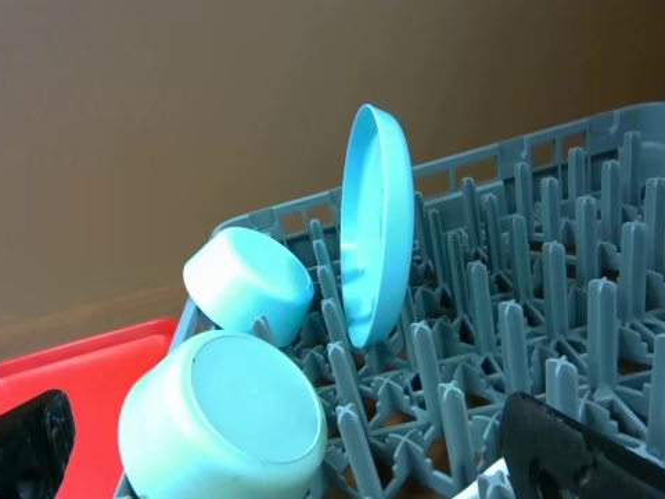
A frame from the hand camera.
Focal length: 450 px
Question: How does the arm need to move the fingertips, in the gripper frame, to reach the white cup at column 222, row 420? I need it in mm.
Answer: left: 32, then down: 97, then forward: 93

